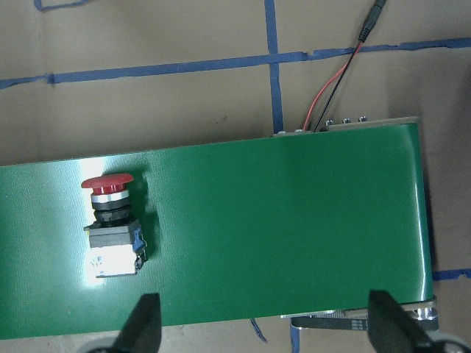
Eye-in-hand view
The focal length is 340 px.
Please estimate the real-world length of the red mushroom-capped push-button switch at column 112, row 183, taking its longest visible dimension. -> Estimated 0.039 m.
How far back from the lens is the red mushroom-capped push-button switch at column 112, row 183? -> Somewhere near 0.272 m.
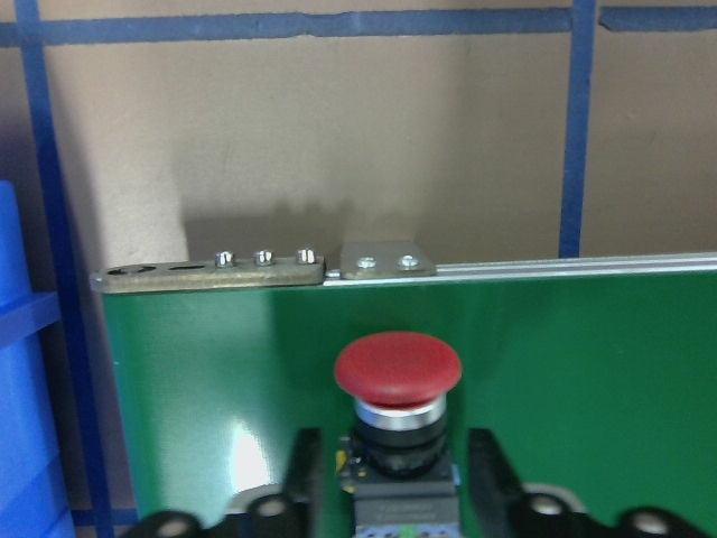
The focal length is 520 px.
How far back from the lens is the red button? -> Somewhere near 0.177 m.
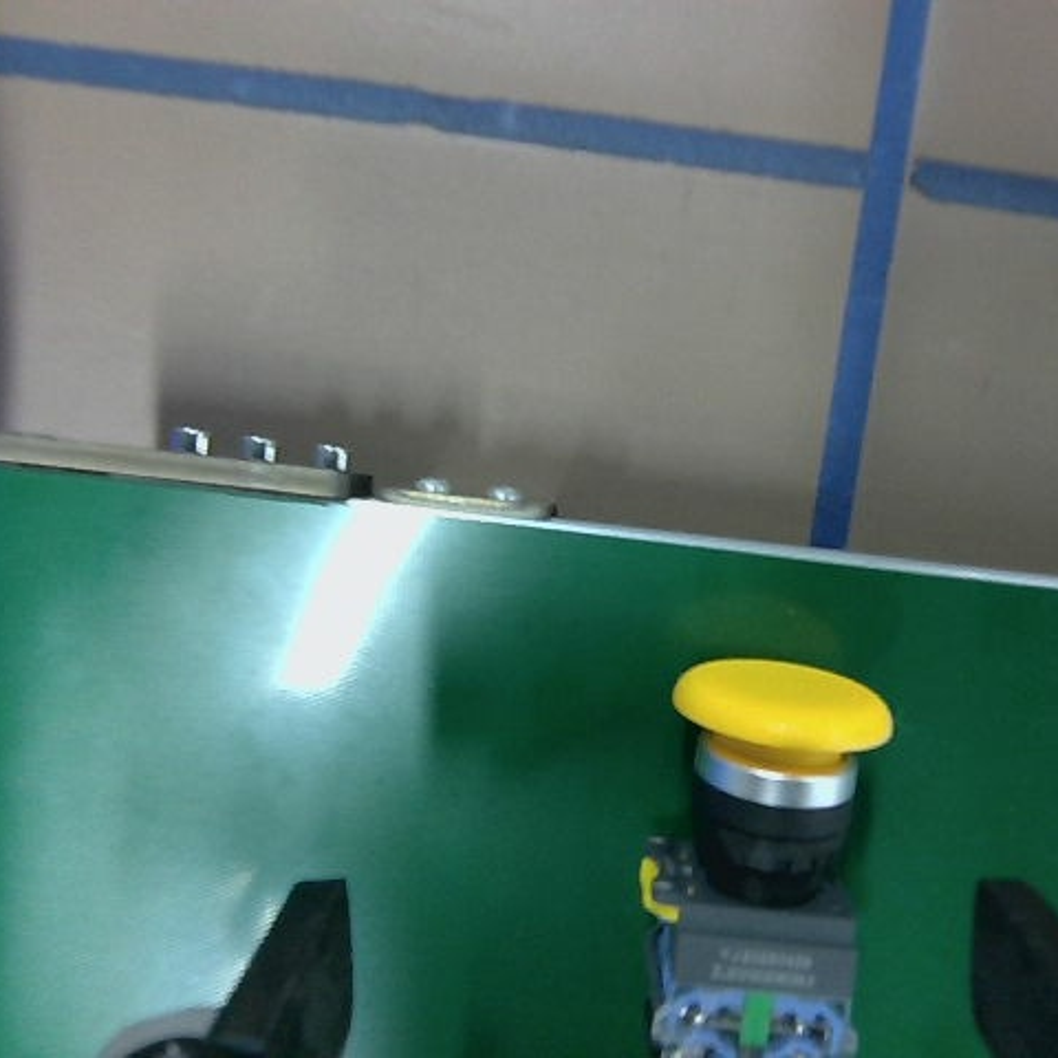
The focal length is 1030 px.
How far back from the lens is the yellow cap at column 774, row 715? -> Somewhere near 0.207 m.
